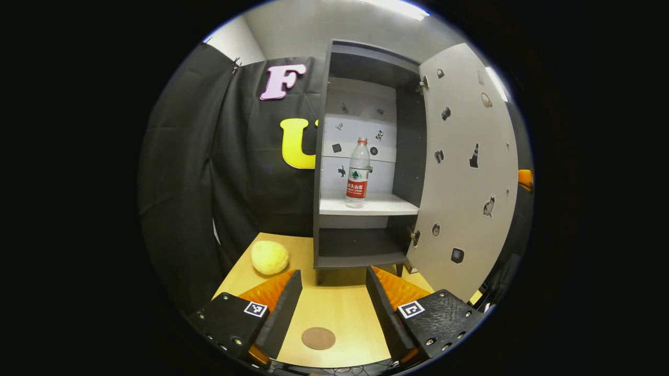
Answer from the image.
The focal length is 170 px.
**distance camera point 241,98
Use centimeters.**
Point 241,98 appears at a camera distance of 79.7 centimetres.

**From this vantage point, how far off is point 403,83, in centimeters?**
In this image, the depth of point 403,83 is roughly 53.5 centimetres.

**Is it more than 45 centimetres from the camera to point 304,128?**
yes

**From where the camera sits, does point 222,135 lie nearer than point 394,210?**
no

**Please report the distance between the lens and point 385,172. Use centimeters.**
The range from the camera to point 385,172 is 71.8 centimetres.

**In the actual world, point 222,135 is how far from point 394,210, in centimeters?**
The actual distance between point 222,135 and point 394,210 is close to 105.3 centimetres.

**what depth is point 380,69 at
Use centimeters.**
Point 380,69 has a depth from the camera of 44.9 centimetres.

